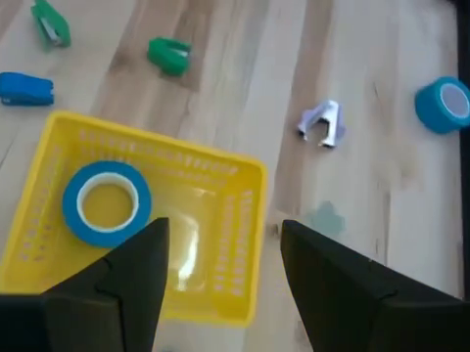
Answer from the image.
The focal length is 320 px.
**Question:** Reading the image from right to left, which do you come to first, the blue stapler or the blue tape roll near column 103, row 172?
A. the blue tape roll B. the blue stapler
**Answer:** A.

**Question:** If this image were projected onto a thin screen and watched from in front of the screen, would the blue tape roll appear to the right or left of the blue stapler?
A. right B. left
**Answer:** A.

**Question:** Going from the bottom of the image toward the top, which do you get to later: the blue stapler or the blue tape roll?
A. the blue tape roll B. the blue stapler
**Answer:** B.

